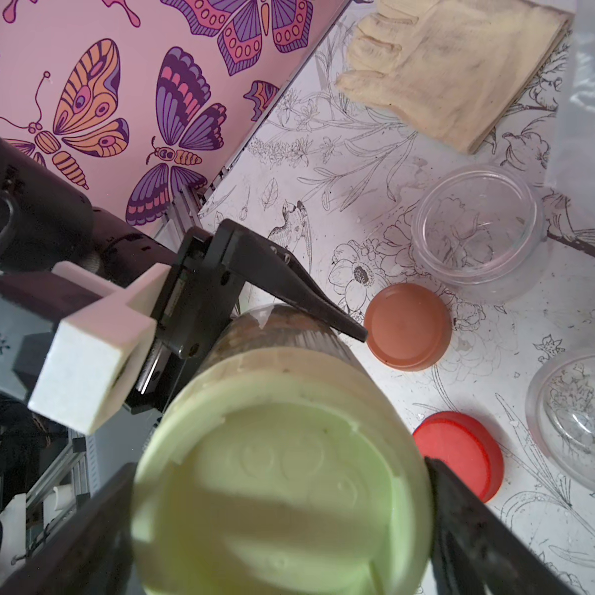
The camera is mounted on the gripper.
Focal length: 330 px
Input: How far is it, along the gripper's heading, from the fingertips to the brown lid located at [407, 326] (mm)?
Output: 221
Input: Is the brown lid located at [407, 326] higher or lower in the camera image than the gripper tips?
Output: higher
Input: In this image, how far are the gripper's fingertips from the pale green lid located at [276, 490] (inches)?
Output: 0.5
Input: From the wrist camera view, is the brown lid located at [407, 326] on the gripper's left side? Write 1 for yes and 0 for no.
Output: 0
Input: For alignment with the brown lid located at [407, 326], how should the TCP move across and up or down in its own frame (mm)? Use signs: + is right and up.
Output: [124, -89]
